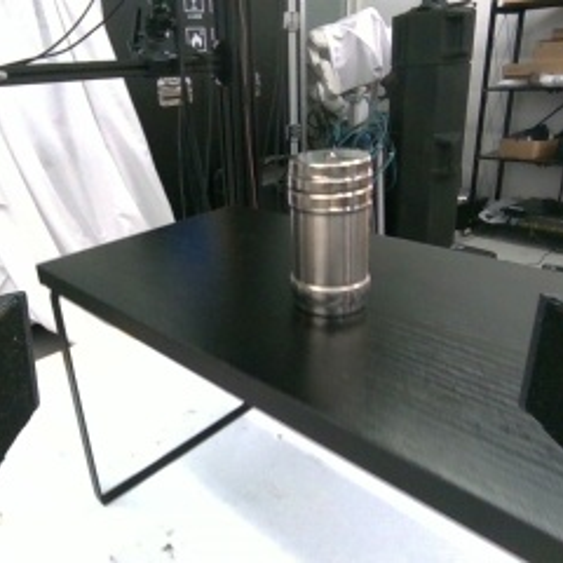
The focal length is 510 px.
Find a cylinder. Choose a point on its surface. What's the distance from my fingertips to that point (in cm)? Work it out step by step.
Where the fingertips would meet: pixel (270, 309), depth ≈ 11.2 cm
Cylinder: pixel (331, 233), depth ≈ 24.8 cm
Ahead = object depth - fingertip depth = 24.8 - 11.2 = 13.6 cm
Right of the fingertips ≈ 4.1 cm
Down from the fingertips ≈ -2.9 cm
Straight-line distance = √(ahead² + right² + down²) = √(13.6² + 4.1² + (-2.9)²) = 14.5 cm
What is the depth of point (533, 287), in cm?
28.2
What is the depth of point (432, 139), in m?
2.25
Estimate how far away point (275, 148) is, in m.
2.52
